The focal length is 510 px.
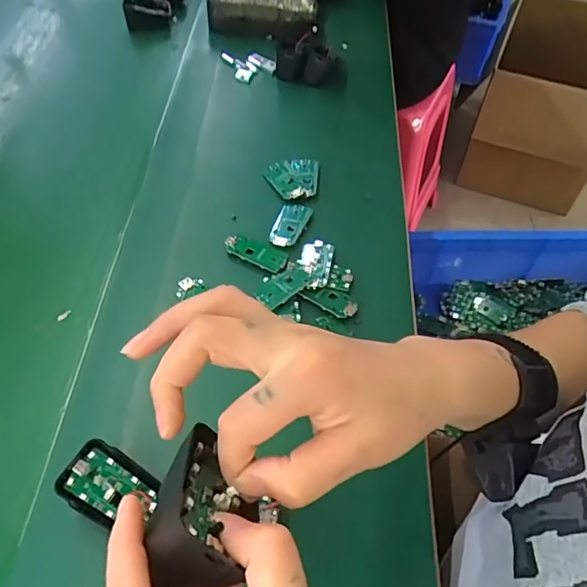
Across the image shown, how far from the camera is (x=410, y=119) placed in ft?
3.76

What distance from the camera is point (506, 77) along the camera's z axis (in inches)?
53.95

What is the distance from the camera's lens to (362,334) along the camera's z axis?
484 mm

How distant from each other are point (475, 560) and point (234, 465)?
0.22m

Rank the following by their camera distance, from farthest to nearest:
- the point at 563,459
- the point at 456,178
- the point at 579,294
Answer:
the point at 456,178
the point at 579,294
the point at 563,459

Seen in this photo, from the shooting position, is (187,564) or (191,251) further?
(191,251)

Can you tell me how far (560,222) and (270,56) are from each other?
136.4 cm

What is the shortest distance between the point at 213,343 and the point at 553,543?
18.6cm

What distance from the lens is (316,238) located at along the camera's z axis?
53.5 centimetres

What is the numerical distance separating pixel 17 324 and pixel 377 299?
343 mm

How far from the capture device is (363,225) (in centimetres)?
56.0

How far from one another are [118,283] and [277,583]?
375 millimetres

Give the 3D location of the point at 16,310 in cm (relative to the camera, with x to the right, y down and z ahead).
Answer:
(-26.5, 1.6, 49.0)

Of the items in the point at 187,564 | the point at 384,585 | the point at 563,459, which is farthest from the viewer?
the point at 384,585

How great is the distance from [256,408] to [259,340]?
0.03 m

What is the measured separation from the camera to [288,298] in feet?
1.59

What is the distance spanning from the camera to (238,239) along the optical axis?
0.53 metres

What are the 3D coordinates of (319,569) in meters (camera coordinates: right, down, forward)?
(0.019, 0.206, 0.382)

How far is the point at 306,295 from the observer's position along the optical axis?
491 mm

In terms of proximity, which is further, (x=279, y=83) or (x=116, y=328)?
(x=279, y=83)

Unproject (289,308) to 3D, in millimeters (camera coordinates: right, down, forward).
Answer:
(-4, 14, 485)

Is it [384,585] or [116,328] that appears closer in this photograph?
[384,585]

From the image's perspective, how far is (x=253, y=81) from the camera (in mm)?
710
